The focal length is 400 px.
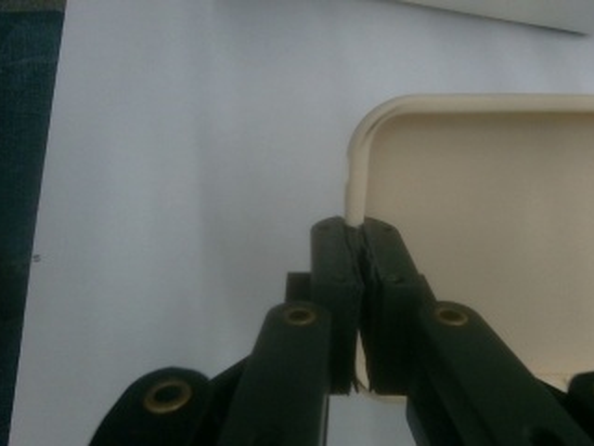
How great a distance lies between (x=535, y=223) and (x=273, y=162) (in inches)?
5.35

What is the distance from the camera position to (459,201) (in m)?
0.090

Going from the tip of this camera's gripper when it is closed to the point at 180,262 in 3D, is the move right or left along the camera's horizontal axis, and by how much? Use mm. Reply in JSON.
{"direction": "left", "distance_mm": 64}

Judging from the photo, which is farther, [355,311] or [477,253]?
[477,253]

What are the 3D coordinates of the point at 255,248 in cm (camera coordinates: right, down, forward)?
(-1.9, 1.2, 18.8)

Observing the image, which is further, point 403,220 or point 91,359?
point 91,359

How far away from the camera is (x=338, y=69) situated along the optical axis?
0.238 metres

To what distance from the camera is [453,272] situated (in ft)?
0.321

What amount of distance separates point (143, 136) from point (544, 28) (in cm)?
29.9

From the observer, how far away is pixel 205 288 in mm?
177

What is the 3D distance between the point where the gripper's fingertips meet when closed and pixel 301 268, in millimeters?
79

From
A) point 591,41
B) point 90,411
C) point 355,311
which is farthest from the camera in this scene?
point 591,41

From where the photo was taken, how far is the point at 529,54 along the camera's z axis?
281 mm

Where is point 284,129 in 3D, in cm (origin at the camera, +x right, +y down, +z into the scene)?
(-0.6, -5.0, 21.5)

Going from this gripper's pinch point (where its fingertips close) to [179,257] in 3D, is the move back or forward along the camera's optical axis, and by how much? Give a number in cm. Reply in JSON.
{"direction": "forward", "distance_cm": 6.7}

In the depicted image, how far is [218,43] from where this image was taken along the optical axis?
22.6 centimetres

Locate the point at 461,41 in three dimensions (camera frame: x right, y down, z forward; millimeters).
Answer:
(113, -124, 270)

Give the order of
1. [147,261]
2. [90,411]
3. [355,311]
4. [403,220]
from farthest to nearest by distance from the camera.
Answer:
[147,261] → [90,411] → [403,220] → [355,311]

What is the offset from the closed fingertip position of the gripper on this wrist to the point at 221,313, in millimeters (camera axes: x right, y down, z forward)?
(-45, 32, 62)

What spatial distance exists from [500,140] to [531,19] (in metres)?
0.270

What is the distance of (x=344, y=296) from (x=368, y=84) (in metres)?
0.196

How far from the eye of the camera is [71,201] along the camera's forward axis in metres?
0.178

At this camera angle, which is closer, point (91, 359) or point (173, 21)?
point (91, 359)

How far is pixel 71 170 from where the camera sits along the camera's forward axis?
0.182 metres

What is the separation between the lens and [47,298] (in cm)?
16.3

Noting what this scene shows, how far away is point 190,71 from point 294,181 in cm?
8.1

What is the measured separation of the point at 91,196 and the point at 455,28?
253 millimetres
